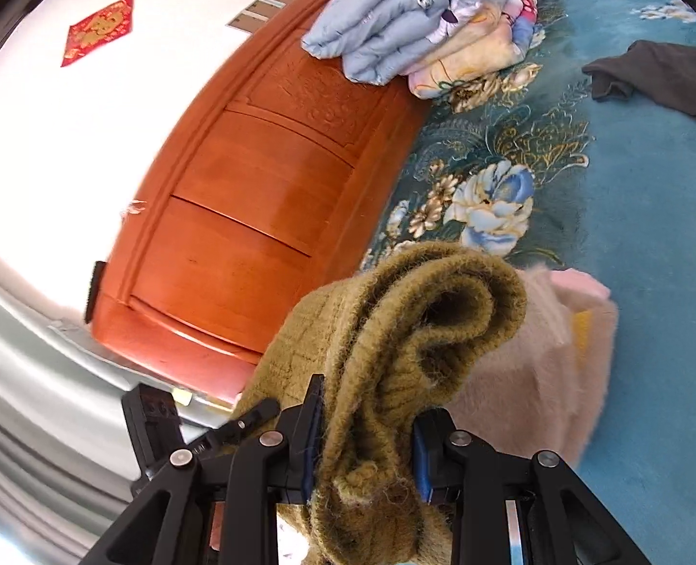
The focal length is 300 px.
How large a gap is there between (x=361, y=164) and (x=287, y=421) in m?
0.742

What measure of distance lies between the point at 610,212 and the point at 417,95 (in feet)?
2.351

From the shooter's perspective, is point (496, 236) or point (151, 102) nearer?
point (496, 236)

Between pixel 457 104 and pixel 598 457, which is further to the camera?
pixel 457 104

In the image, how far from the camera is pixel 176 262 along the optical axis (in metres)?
0.613

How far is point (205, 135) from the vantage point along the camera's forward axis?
62.7cm

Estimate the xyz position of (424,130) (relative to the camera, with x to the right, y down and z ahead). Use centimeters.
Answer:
(20.4, -42.5, 73.4)

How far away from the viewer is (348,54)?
610 mm

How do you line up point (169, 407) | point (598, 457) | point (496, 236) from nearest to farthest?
point (598, 457) → point (169, 407) → point (496, 236)

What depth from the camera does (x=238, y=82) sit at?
639mm

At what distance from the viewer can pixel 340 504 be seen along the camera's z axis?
0.249 feet

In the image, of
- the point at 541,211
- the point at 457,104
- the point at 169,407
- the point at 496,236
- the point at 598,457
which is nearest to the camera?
the point at 598,457

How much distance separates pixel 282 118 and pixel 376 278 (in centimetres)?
71.8

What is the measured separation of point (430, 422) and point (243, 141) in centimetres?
73.5

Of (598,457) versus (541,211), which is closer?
(598,457)

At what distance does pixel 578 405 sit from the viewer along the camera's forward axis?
0.470 feet

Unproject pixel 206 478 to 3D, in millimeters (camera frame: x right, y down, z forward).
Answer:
(-40, 52, 62)

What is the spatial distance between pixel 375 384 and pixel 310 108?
0.769 m

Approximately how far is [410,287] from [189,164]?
73.4 cm

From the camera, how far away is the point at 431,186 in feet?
1.936

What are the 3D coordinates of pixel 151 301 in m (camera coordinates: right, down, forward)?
(-0.472, 0.034, 0.604)

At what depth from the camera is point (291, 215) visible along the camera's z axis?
0.681 metres

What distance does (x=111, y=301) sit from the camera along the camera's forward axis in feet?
1.946
